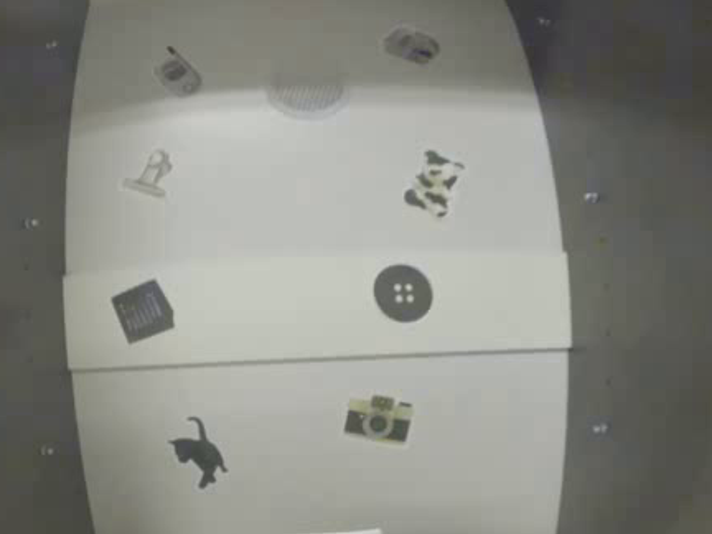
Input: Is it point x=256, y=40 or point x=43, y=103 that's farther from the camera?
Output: Point x=256, y=40
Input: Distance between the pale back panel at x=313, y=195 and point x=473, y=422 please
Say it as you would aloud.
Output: Twenty-one centimetres
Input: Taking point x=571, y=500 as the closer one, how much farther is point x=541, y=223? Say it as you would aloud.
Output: Six centimetres
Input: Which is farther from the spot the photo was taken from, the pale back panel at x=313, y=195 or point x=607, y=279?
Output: The pale back panel at x=313, y=195
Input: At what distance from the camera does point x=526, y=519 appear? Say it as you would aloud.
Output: Thirty-three centimetres
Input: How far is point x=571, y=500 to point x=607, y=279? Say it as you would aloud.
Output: Seventeen centimetres
